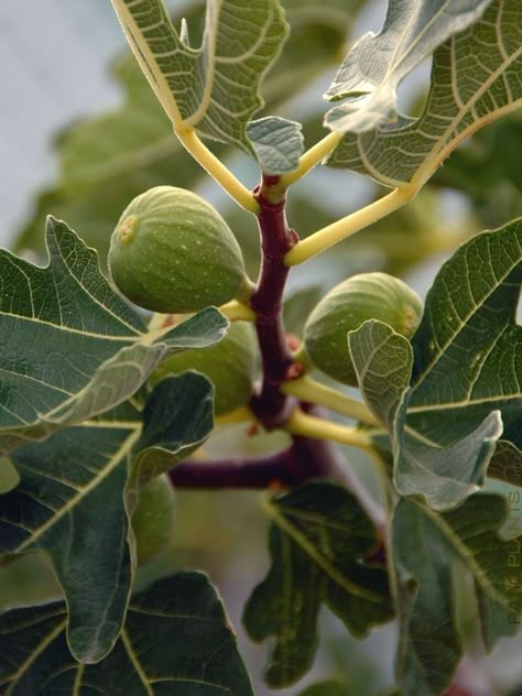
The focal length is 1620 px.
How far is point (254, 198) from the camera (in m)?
0.458
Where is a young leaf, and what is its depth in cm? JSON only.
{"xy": [316, 577], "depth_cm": 58.0}
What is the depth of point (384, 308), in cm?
49.3
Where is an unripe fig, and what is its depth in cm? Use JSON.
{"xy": [175, 253], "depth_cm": 47.0}
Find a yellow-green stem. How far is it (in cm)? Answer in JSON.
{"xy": [348, 226], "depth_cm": 47.2}
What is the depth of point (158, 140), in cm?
77.4
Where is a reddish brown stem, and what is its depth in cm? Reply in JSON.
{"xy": [272, 306], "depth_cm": 49.0}
